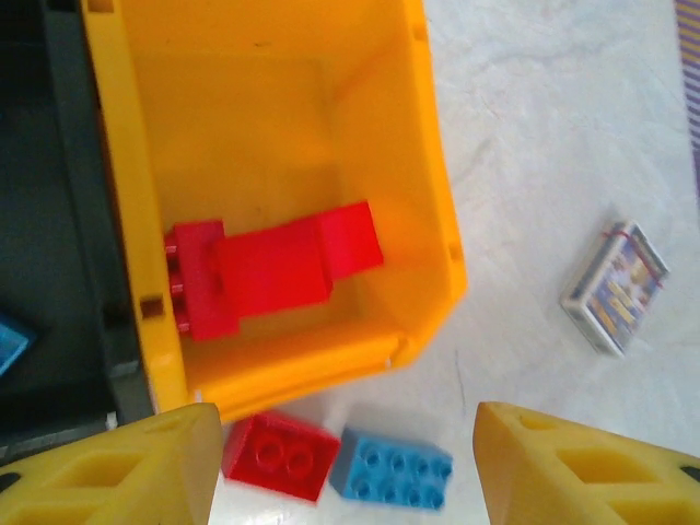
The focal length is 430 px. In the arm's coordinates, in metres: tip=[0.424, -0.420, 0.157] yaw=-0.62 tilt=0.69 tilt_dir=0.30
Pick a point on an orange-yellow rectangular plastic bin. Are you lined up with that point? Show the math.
Orange-yellow rectangular plastic bin: pixel (434, 186)
Spot straight below the gripper: (246, 366)
Offset right in the image ≈ 0.066 m
Offset up in the image ≈ 0.071 m
Image right, in the arm's axes = (cos(yaw), sin(yaw)) = (cos(-0.62), sin(-0.62)) = (0.814, -0.581)
Image up, in the arm's axes = (-sin(yaw), cos(yaw)) = (0.581, 0.814)
Move = offset right * image right + offset up * image up = 0.066 * (0.814, -0.581) + 0.071 * (0.581, 0.814) = (0.095, 0.019) m
New position = tip + move = (0.424, -0.420) + (0.095, 0.019) = (0.519, -0.401) m
Distance to move = sqrt(0.095^2 + 0.019^2) = 0.097 m
Lined up (within 0.02 m)? 0.097 >= 0.02, so no
